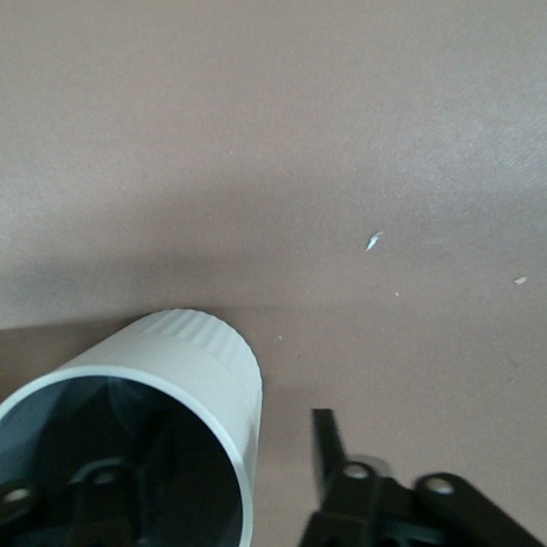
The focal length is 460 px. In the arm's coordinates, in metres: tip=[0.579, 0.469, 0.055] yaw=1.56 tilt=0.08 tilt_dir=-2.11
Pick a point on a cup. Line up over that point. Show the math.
Cup: at (204, 345)
Where the gripper would land: (245, 417)
Gap right in the image ~ -0.015 m
Gap up in the image ~ 0.029 m
Image right, in the arm's axes = (cos(yaw), sin(yaw)) = (cos(1.56), sin(1.56)) = (0.011, 1.000)
Image up, in the arm's axes = (-sin(yaw), cos(yaw)) = (-1.000, 0.011)
Move = gap right * image right + gap up * image up = -0.015 * (0.011, 1.000) + 0.029 * (-1.000, 0.011) = (-0.029, -0.015) m
New position = tip + move = (0.579, 0.469) + (-0.029, -0.015) = (0.550, 0.454) m
Length of the move = sqrt((-0.029)**2 + (-0.015)**2) = 0.033 m
Lined up already (within 0.02 m)? 0.033 >= 0.02, so no
